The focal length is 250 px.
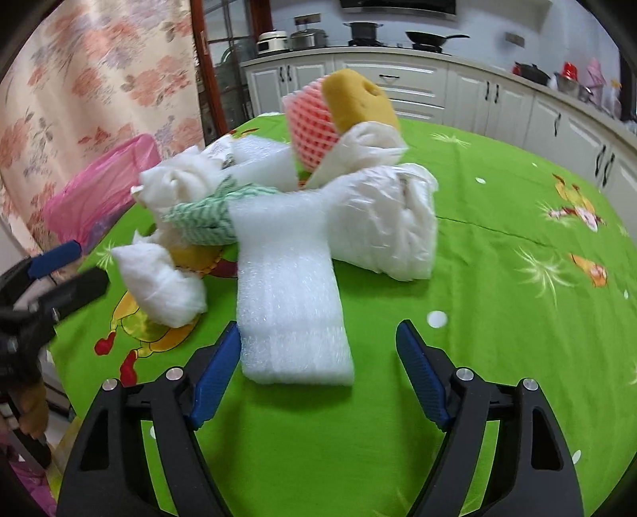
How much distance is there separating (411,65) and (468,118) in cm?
49.3

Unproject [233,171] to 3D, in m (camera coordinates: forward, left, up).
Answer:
(0.176, 0.069, 0.073)

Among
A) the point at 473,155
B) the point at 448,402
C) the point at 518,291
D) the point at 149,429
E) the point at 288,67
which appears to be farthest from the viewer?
the point at 288,67

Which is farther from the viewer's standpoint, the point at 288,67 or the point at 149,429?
the point at 288,67

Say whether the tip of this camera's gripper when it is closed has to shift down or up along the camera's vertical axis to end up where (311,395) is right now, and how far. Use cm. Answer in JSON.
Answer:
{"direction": "down", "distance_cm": 3.2}

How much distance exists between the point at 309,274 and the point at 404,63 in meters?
1.649

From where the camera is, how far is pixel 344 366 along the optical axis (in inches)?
4.15

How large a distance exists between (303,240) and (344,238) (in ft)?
0.078

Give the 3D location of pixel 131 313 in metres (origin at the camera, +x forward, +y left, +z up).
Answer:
(0.160, 0.160, -0.043)

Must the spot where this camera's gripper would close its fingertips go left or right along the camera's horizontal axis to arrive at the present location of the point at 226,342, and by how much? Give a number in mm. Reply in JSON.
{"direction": "left", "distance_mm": 41}

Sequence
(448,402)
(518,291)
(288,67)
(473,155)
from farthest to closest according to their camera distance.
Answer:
(288,67)
(473,155)
(518,291)
(448,402)

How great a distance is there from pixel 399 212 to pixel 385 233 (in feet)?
0.046

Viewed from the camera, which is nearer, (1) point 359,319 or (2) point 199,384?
(2) point 199,384

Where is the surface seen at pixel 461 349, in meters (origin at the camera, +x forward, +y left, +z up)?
(0.118, -0.081, -0.050)

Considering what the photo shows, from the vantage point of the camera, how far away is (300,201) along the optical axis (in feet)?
0.443

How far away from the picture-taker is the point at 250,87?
1.576m

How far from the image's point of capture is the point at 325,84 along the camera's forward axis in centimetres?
13.8

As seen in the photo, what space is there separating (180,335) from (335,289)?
11.2 centimetres

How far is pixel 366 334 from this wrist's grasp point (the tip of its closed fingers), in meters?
0.026

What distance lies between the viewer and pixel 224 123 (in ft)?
5.614

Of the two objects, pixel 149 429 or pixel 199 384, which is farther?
pixel 149 429

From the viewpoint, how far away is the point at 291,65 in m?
1.340

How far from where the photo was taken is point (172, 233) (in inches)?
6.47

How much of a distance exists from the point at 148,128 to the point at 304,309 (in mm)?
698

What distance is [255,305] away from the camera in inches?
4.57

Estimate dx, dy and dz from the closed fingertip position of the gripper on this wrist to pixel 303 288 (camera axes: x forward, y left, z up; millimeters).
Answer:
(-9, 9, 24)

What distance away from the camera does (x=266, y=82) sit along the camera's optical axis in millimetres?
1503
